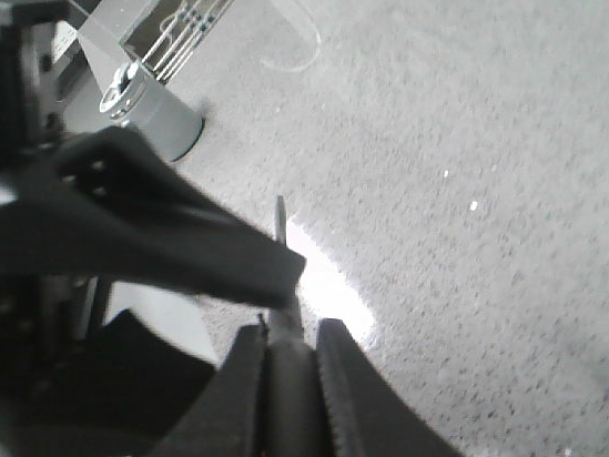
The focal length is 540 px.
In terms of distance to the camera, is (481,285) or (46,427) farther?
(481,285)

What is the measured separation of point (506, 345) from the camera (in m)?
0.350

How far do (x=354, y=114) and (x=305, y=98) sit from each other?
10.8cm

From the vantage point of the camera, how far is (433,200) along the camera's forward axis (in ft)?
1.486

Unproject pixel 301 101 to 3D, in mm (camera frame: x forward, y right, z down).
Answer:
(682, -4, -160)

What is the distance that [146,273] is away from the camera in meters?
0.149

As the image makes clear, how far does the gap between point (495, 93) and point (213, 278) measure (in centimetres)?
39.5

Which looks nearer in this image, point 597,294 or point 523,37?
point 597,294

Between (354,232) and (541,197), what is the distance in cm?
16.2

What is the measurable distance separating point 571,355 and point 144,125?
64.4cm

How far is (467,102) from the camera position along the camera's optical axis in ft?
1.602

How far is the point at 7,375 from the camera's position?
0.159 metres

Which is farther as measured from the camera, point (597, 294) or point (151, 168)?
point (597, 294)

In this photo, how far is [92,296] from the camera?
173 mm

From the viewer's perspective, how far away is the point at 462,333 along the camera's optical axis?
0.374m

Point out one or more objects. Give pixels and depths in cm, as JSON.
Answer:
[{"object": "grey post", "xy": [155, 115], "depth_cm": 78.8}]

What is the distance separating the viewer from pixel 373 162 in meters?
0.528

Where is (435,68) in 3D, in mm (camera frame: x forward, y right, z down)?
(544, 131, -160)
